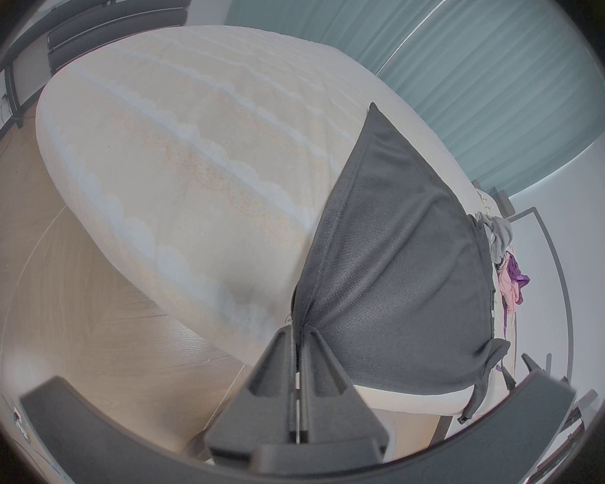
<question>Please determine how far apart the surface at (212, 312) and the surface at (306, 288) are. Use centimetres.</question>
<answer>5.7 centimeters</answer>
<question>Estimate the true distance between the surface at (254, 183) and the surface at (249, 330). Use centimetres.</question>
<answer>9.5 centimeters</answer>
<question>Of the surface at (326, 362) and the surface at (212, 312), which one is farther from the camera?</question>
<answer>the surface at (212, 312)</answer>
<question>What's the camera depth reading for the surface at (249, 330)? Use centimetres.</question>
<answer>9.1 centimeters</answer>
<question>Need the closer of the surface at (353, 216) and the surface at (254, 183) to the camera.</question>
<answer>the surface at (254, 183)</answer>
